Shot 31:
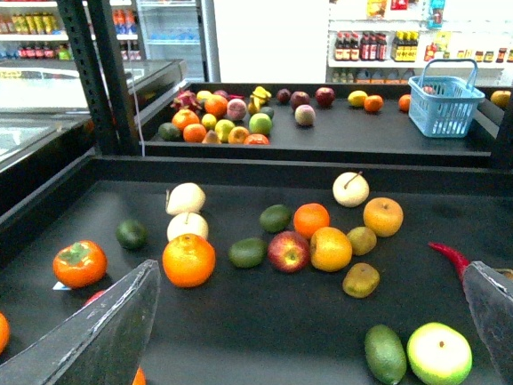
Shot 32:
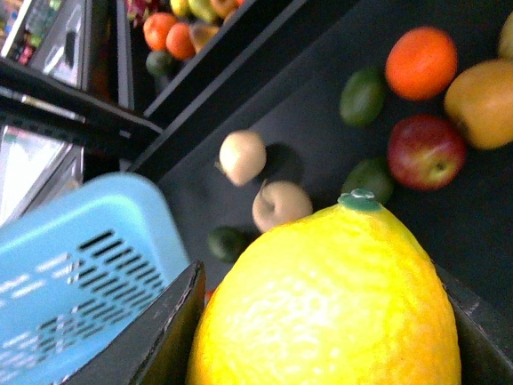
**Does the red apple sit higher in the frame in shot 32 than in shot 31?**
yes

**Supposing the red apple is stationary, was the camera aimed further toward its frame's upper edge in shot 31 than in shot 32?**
yes

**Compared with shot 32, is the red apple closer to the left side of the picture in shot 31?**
yes

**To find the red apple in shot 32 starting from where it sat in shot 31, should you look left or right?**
right

